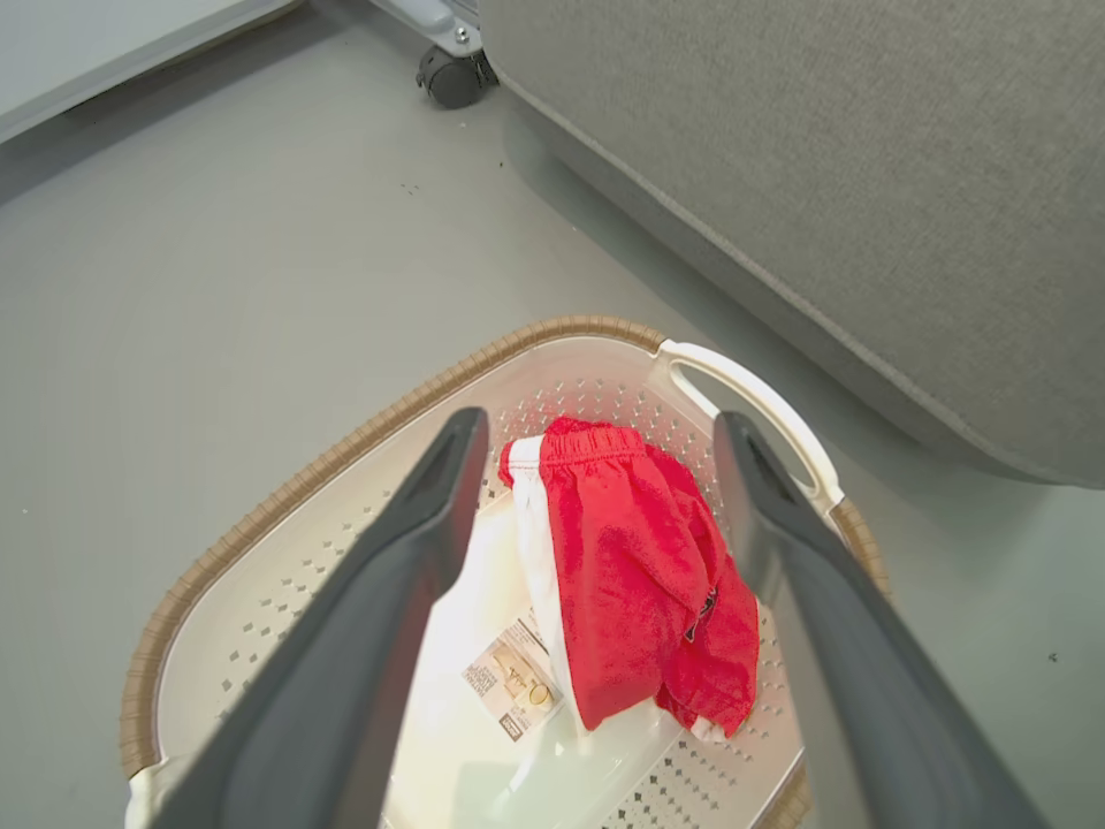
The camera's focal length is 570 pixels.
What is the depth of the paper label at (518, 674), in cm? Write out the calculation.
True size: about 5.8 cm
Edges: (495, 640), (549, 718)
Size in pixels = sqrt((549 - 495)^2 + (718 - 640)^2) = 95 px
Depth = focal length * true size / size in pixels = 570 * 5.8 / 95 = 34.8 cm
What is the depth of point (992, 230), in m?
0.244
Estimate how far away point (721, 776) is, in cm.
26.4
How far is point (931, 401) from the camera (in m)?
0.329
